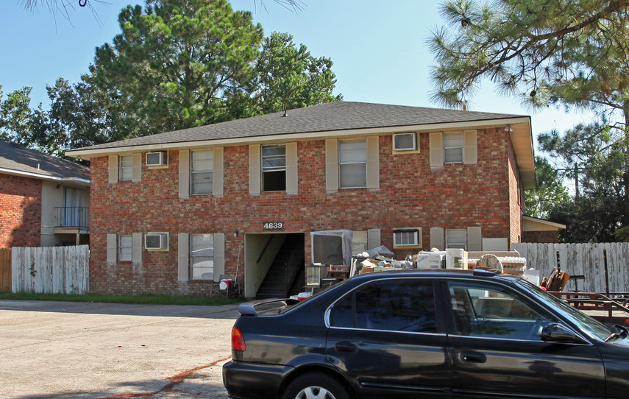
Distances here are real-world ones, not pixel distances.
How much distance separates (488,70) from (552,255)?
10130mm

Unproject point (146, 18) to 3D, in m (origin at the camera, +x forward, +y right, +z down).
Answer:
(33.45, -8.90, -9.58)

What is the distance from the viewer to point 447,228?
58.2 feet

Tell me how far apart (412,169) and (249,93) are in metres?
19.9

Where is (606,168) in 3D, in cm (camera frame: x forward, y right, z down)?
(3330, 1530, -160)

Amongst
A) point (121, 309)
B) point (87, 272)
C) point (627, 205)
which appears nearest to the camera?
point (121, 309)

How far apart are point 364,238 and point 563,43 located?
10.4 m

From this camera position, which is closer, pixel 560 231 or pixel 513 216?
pixel 513 216

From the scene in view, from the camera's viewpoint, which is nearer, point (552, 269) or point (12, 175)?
point (552, 269)

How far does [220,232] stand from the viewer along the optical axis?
20.3m

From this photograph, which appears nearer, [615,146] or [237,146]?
[237,146]

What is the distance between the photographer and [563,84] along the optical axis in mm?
9017

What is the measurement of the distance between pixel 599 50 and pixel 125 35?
30798mm

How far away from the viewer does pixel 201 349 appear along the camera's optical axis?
32.6 feet

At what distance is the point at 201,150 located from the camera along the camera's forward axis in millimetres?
20951

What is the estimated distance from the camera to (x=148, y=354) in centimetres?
946

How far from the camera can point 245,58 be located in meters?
35.3

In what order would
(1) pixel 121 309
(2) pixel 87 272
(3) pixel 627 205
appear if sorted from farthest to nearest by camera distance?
(3) pixel 627 205 > (2) pixel 87 272 > (1) pixel 121 309

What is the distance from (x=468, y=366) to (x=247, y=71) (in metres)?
32.1

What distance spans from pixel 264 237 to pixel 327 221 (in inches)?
123

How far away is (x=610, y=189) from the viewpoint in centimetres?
3368

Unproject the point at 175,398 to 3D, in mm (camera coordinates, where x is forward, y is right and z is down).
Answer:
(6629, -1460, 2089)

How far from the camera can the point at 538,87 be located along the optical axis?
9.18m
